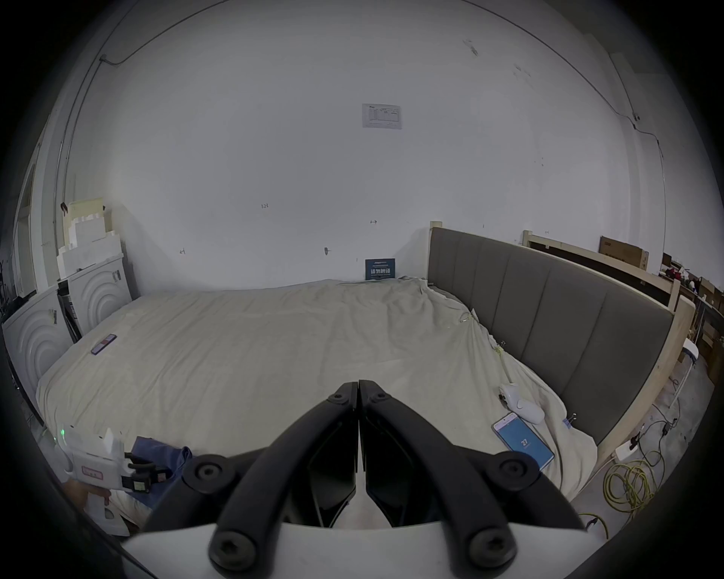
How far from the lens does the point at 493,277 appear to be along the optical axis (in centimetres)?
59.6

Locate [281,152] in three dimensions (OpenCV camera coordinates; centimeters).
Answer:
(-44.4, -75.8, 96.9)

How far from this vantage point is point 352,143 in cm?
100.1

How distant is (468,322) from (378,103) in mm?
1237

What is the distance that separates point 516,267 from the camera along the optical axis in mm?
494

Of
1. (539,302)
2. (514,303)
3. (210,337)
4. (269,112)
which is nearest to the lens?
(539,302)

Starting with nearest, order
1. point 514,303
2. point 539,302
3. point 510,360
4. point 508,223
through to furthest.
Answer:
point 539,302 < point 510,360 < point 514,303 < point 508,223

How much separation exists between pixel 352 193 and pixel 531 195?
1.340 m

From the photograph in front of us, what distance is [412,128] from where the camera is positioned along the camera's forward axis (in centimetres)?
99.2

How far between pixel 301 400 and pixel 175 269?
137.6cm

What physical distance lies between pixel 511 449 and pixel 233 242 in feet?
4.807

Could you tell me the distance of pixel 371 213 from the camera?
3.779ft

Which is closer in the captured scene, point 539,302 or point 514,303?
point 539,302

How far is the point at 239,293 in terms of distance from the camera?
1.070 meters

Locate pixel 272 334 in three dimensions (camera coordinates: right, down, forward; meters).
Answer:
(-0.305, 0.151, 0.675)

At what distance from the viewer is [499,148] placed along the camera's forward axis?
41.49 inches

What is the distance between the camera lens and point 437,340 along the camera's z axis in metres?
0.609

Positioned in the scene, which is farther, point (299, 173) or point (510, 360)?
point (299, 173)

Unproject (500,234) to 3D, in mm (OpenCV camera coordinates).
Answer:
(961, -388, 1269)

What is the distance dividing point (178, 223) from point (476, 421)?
1718 mm

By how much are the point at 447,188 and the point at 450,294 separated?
0.692 meters

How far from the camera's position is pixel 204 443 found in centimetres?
28.4
